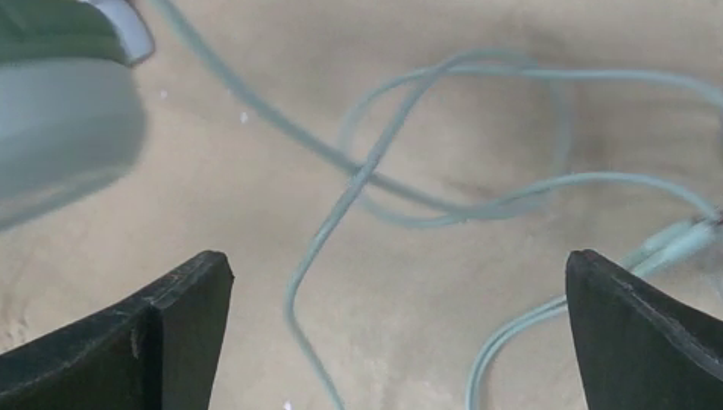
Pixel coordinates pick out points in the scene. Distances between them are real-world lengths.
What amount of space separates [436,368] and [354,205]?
9.3cm

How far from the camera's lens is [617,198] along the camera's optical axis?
10.93 inches

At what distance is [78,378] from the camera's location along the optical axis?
8.3 centimetres

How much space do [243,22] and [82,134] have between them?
0.258 metres

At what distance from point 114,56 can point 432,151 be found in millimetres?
184

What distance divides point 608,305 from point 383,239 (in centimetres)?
22.1

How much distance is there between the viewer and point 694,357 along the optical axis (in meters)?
0.083

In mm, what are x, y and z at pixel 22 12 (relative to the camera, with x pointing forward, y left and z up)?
(152, 76, 43)

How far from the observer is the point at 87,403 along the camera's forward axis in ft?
0.280

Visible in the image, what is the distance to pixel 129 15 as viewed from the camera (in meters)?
0.443

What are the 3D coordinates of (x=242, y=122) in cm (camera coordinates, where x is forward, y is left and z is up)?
(39.3, 7.0, 4.9)

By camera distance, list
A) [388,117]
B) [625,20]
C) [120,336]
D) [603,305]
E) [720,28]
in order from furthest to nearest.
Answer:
[388,117]
[625,20]
[720,28]
[603,305]
[120,336]

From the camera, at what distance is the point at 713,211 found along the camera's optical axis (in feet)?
0.845

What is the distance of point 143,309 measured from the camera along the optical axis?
10.7 centimetres

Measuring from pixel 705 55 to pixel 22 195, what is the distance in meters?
0.254

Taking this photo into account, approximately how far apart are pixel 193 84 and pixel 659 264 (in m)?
0.291

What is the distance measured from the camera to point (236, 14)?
0.405 m

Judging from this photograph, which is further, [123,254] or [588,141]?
[123,254]

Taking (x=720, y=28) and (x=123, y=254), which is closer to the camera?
(x=720, y=28)

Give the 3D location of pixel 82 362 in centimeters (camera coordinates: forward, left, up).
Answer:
(8.6, 3.5, -2.0)

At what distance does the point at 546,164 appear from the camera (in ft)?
0.971

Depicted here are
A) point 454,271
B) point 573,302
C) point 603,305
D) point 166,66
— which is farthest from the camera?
point 166,66

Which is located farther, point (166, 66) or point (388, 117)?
point (166, 66)
